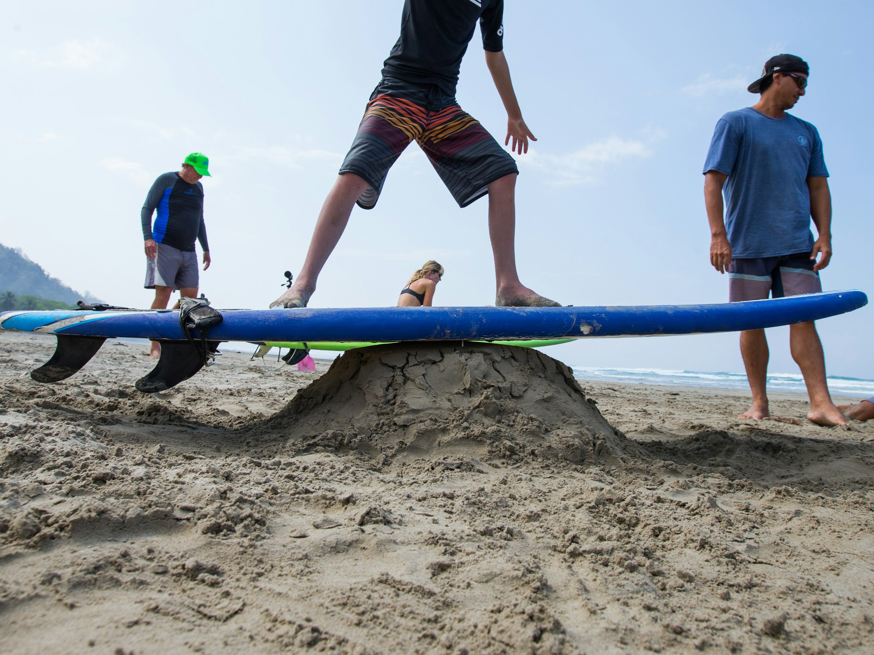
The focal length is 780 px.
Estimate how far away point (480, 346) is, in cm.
233.6
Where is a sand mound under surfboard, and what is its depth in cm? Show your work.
Location: (450, 407)
Edges: (267, 421), (628, 440)
Size in pixels = sqrt((628 - 267)^2 + (440 - 421)^2) = 361 px
Physical size ≈ 102.4 cm
Depth = focal length * physical size / size in pixels = 780 * 102.4 / 361 = 221.3 cm
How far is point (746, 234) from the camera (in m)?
3.40
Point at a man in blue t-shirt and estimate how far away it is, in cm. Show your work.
Location: (772, 223)
Edges: (767, 62), (809, 420)
Size in pixels = sqrt((809 - 767)^2 + (420 - 62)^2) = 360 px
Physical size ≈ 158.1 cm
Depth = focal length * physical size / size in pixels = 780 * 158.1 / 360 = 342.6 cm
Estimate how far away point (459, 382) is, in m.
2.22
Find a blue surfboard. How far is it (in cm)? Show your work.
Location: (394, 324)
Edges: (3, 324), (865, 304)
Size in pixels = sqrt((865 - 3)^2 + (324 - 304)^2) = 862 px
Physical size ≈ 259.9 cm
Depth = focal length * physical size / size in pixels = 780 * 259.9 / 862 = 235.2 cm
